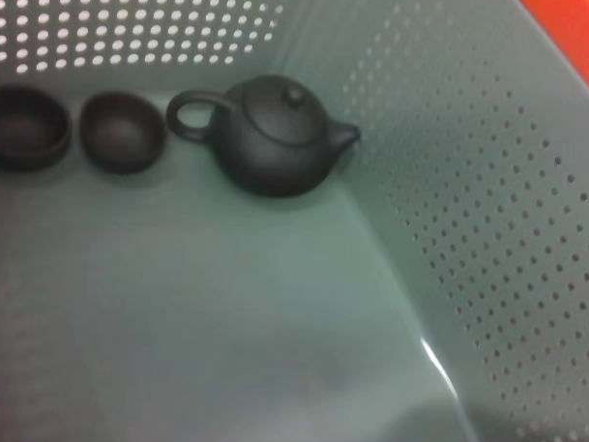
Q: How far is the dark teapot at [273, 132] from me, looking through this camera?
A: Depth: 336 mm.
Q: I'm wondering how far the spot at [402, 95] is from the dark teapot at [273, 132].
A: About 77 mm, straight-line.
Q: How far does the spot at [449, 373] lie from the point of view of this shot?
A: The camera is 351 mm from the spot at [449, 373].
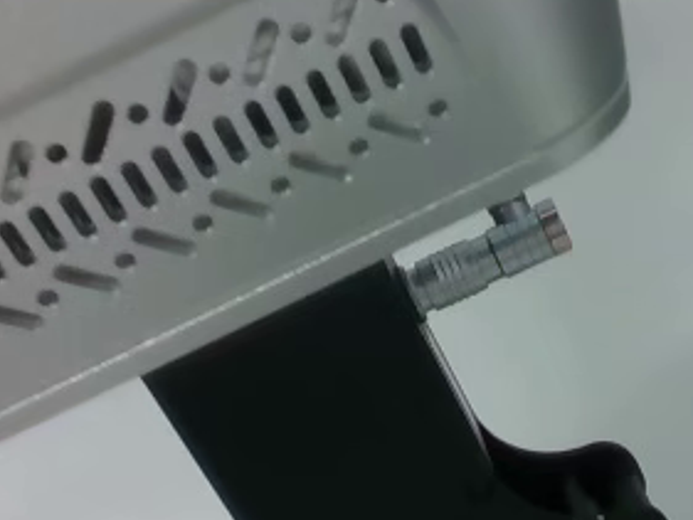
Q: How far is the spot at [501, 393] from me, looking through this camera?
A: Depth: 422 mm.
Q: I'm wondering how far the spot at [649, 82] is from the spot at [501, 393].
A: About 142 mm, straight-line.
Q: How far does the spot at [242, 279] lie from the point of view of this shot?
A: The camera is 173 mm from the spot at [242, 279].
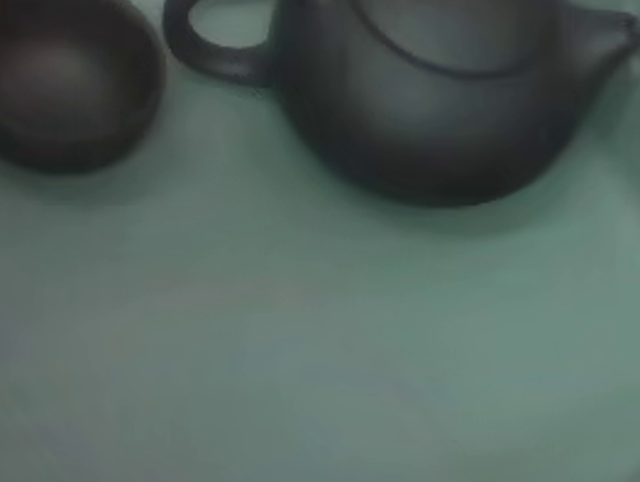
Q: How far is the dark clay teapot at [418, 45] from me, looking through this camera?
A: Depth: 348 mm.
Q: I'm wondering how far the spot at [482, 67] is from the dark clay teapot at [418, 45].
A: About 16 mm, straight-line.
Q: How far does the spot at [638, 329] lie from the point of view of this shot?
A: The camera is 379 mm from the spot at [638, 329].
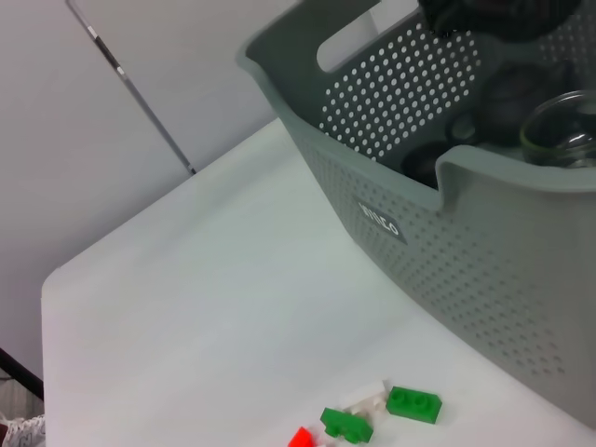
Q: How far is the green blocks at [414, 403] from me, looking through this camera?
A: Depth: 353 mm.
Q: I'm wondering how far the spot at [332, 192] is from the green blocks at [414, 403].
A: About 162 mm, straight-line.
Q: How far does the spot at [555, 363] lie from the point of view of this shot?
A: The camera is 273 mm from the spot at [555, 363].
